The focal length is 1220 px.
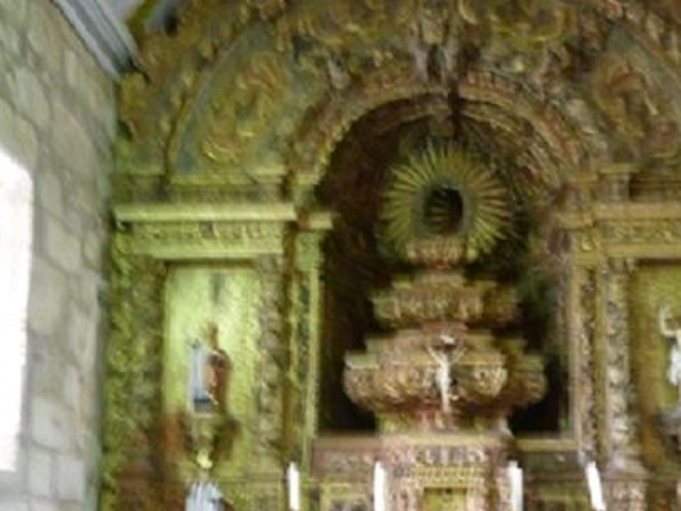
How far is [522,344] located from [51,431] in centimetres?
305

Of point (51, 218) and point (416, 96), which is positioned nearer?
point (51, 218)

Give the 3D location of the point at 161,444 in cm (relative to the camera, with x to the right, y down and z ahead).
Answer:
(-116, 124, 800)

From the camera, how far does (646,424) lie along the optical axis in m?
7.87

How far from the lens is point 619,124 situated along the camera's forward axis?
331 inches

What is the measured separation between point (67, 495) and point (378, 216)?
3.27 meters

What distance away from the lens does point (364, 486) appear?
7.86 meters

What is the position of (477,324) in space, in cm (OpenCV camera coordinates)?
(91, 46, 808)

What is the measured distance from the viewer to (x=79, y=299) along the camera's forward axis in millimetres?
7718

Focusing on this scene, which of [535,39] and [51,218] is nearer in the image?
[51,218]

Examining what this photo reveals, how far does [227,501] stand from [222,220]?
1.88m

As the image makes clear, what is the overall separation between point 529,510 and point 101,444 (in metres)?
2.79

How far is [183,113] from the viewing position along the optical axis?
865cm

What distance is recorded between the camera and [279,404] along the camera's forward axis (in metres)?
7.94

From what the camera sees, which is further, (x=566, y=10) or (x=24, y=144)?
(x=566, y=10)

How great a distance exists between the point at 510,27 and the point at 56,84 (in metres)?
3.16

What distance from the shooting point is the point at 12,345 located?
21.7ft

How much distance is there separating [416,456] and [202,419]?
4.80ft

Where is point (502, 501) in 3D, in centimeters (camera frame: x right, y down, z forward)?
(98, 150, 734)

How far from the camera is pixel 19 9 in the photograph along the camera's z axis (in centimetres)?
681

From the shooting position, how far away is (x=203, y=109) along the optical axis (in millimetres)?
8693
